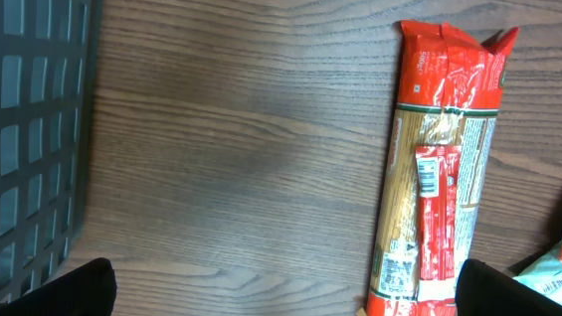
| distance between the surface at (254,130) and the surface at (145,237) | 0.153 metres. |
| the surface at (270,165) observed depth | 0.299 metres. |
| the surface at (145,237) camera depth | 0.318 metres. |
